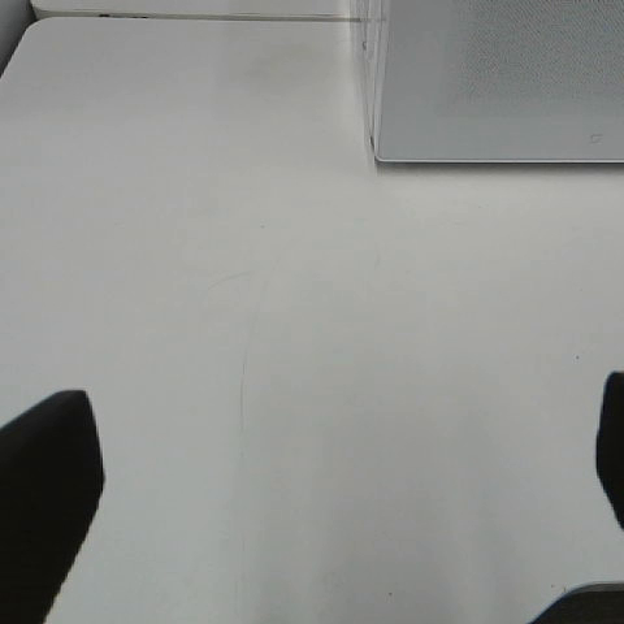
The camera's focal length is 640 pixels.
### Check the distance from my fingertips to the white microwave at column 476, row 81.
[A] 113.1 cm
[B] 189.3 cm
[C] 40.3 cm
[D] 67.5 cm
C

